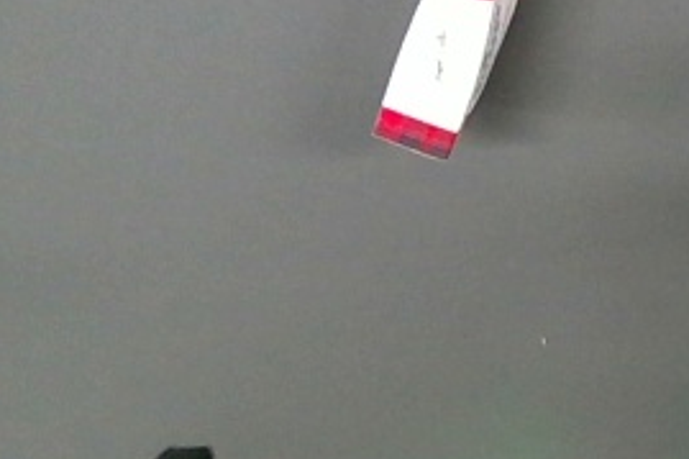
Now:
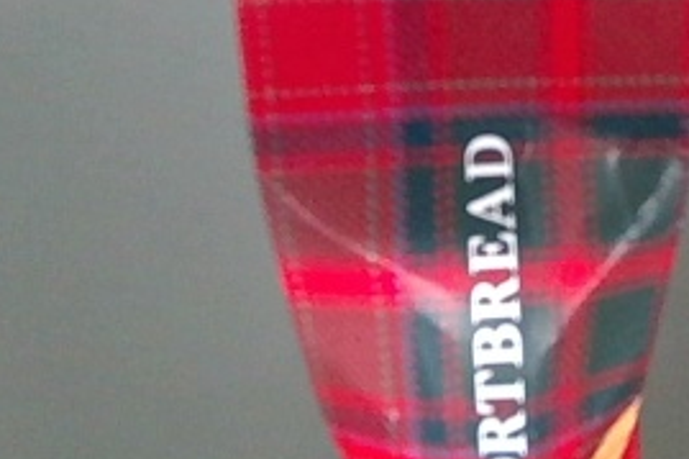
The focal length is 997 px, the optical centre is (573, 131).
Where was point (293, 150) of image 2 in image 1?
moved
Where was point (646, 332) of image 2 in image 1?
moved
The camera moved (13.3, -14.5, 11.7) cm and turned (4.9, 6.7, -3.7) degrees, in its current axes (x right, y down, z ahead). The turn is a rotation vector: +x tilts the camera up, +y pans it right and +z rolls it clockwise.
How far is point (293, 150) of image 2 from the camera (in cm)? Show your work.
In image 1: it moved, so can't triangulate
Depth by eye ≈ 8.3 cm
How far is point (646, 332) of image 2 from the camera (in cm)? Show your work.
In image 1: it moved, so can't triangulate
Depth by eye ≈ 9.1 cm
